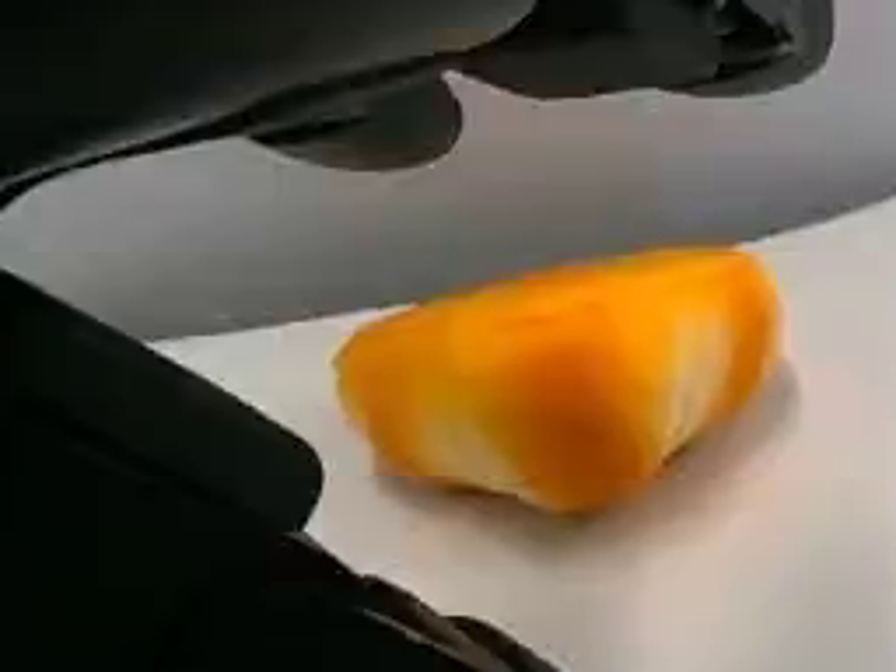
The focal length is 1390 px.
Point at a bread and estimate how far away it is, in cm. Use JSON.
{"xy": [565, 369], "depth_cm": 28.5}
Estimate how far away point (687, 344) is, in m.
0.30
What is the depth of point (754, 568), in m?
0.30
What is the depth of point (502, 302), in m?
0.30
